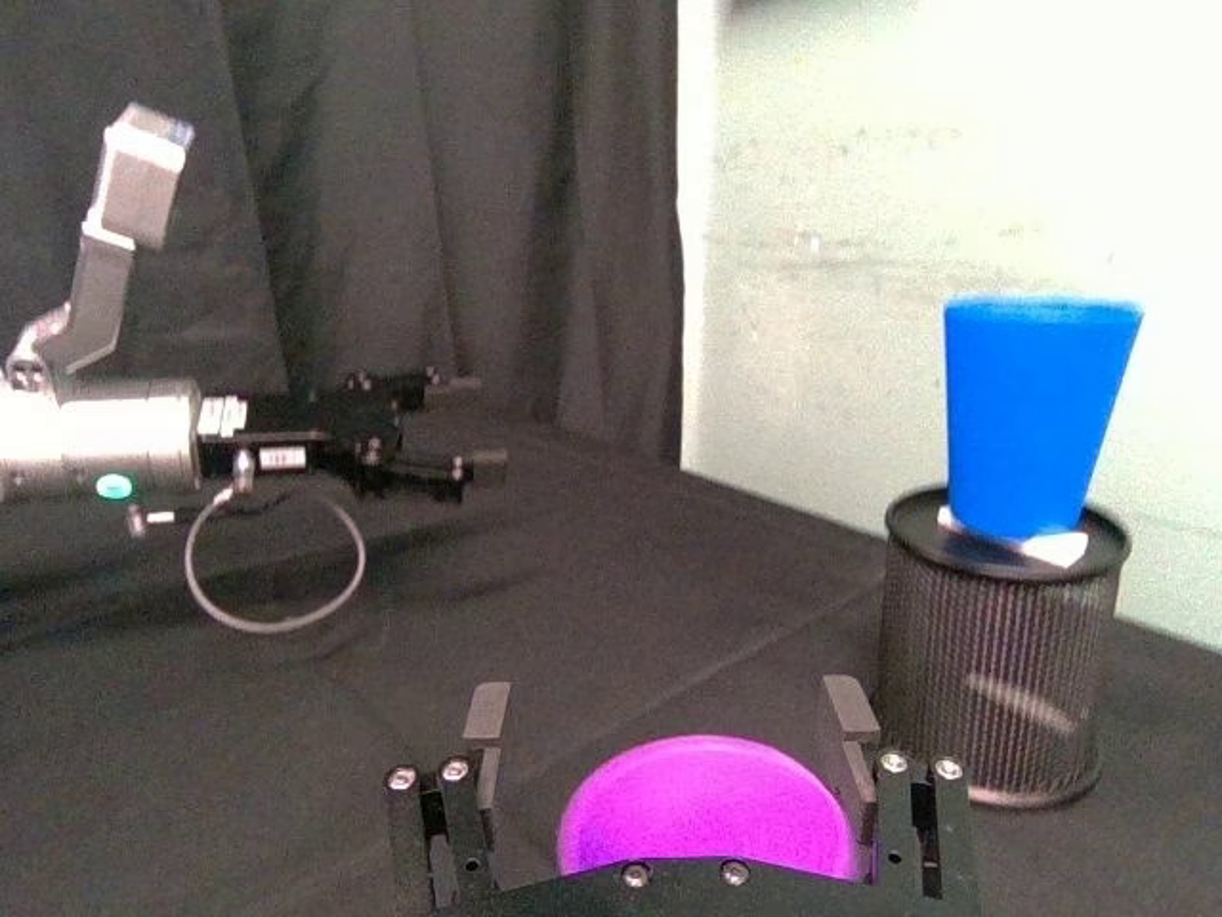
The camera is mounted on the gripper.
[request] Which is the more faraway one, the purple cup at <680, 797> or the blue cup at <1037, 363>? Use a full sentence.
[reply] Of the pair the purple cup at <680, 797> and the blue cup at <1037, 363>, the one farther out is the blue cup.
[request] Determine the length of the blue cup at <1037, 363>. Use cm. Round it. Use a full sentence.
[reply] The overall length of the blue cup at <1037, 363> works out to 9 centimeters.
